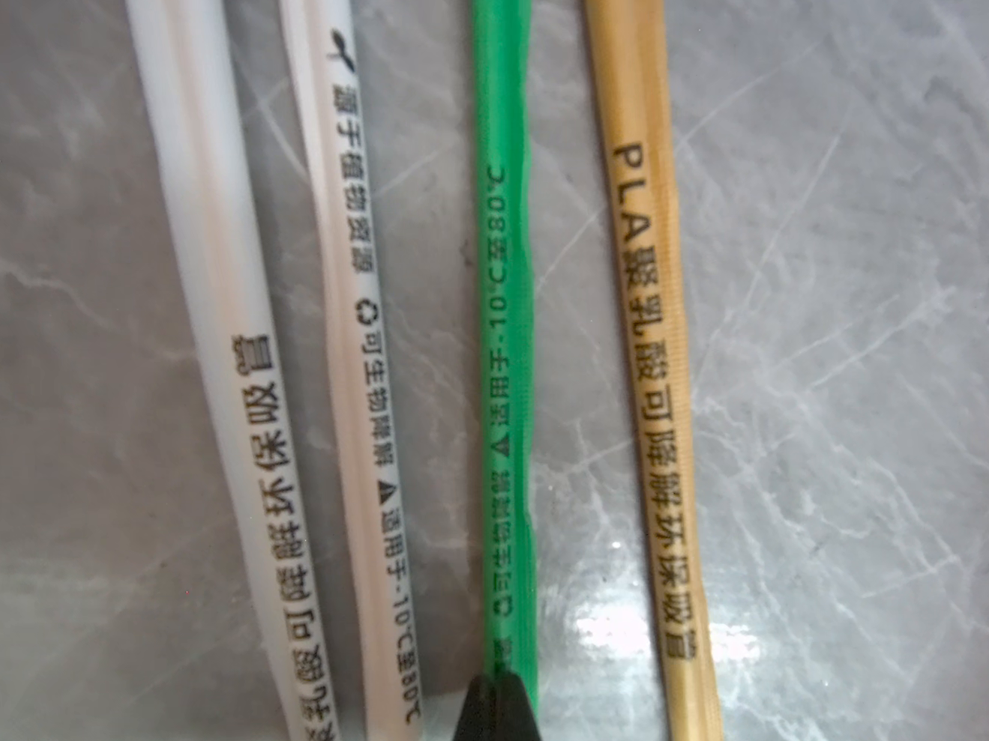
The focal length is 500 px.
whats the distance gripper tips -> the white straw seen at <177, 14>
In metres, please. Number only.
0.119
